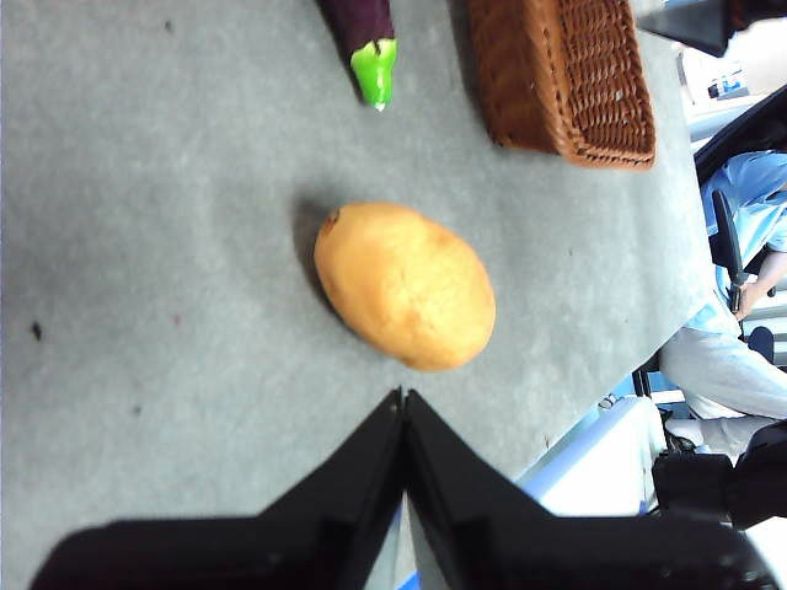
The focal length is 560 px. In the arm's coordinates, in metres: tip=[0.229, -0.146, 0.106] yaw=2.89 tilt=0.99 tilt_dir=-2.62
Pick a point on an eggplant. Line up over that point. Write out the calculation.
Eggplant: pixel (367, 42)
Going straight down, the gripper lands at: (195, 424)
Gap right in the image ≈ 0.056 m
Gap up in the image ≈ 0.180 m
Image right, in the arm's axes = (cos(yaw), sin(yaw)) = (cos(2.89), sin(2.89)) = (-0.969, 0.249)
Image up, in the arm's axes = (-sin(yaw), cos(yaw)) = (-0.249, -0.969)
Move = gap right × image right + gap up × image up = 0.056 × (-0.969, 0.249) + 0.180 × (-0.249, -0.969) = (-0.099, -0.160) m
Target = tip + move = (0.229, -0.146) + (-0.099, -0.160) = (0.130, -0.306) m
Distance to move = √((-0.099)² + (-0.160)²) = 0.188 m
Lined up before the move (within 0.02 m)? 0.188 ≥ 0.02, so no
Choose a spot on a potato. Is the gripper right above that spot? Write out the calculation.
Potato: pixel (406, 287)
Going straight down, the gripper lands at: (195, 424)
Gap right in the image ≈ 0.058 m
Gap up in the image ≈ 0.053 m
Image right, in the arm's axes = (cos(yaw), sin(yaw)) = (cos(2.89), sin(2.89)) = (-0.969, 0.249)
Image up, in the arm's axes = (-sin(yaw), cos(yaw)) = (-0.249, -0.969)
Move = gap right × image right + gap up × image up = 0.058 × (-0.969, 0.249) + 0.053 × (-0.249, -0.969) = (-0.069, -0.037) m
Target = tip + move = (0.229, -0.146) + (-0.069, -0.037) = (0.160, -0.183) m
Distance to move = √((-0.069)² + (-0.037)²) = 0.078 m
Lined up (within 0.02 m)? 0.078 ≥ 0.02, so no
